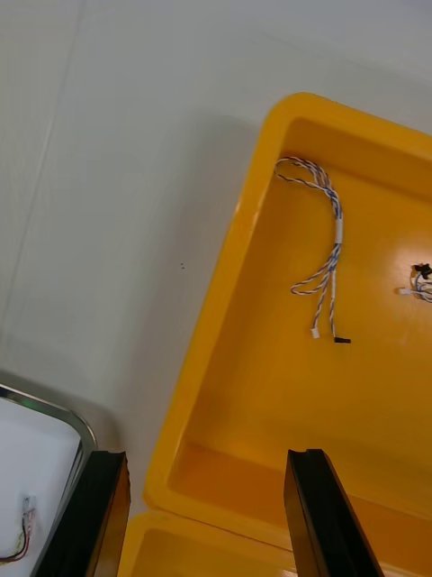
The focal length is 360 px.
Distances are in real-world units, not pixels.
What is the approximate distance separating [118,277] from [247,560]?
0.963 ft

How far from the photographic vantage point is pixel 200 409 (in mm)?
319

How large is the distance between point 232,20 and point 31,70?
0.171 metres

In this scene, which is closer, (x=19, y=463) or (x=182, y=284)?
(x=182, y=284)

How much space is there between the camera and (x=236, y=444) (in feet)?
1.055

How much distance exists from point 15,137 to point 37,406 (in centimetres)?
23.4

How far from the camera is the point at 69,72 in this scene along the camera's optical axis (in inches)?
11.48

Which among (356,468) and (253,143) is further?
(356,468)

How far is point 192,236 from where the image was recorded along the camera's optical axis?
0.304 meters

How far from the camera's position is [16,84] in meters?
0.294

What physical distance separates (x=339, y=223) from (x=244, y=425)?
19.4 cm

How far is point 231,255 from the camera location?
23.9 centimetres

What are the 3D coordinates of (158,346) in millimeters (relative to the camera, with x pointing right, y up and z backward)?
(-44, -52, -316)

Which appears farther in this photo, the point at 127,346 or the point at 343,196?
the point at 127,346

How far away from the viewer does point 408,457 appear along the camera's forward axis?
317mm

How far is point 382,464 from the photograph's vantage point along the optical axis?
1.047 feet

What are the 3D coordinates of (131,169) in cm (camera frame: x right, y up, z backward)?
(-6.4, 10.0, -29.9)

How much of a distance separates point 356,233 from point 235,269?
0.125 metres

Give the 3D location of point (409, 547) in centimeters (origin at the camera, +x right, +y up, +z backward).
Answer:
(16.3, -21.0, -28.5)

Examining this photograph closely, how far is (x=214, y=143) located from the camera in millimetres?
294

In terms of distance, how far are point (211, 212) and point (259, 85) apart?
110 millimetres
